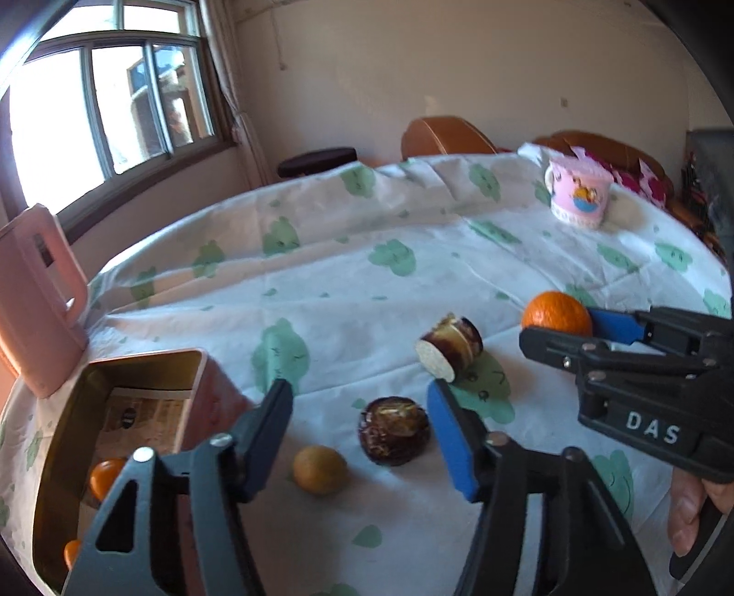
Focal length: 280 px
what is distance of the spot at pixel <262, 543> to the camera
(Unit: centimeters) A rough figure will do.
10 centimeters.

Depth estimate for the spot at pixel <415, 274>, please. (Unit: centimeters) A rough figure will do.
24 centimeters.

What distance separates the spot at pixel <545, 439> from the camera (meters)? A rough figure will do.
0.12 meters.

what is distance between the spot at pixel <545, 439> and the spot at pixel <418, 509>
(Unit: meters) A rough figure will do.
0.08 meters.

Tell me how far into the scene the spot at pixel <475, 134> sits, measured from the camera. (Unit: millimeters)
1047 millimeters.

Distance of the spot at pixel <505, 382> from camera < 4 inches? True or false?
False.

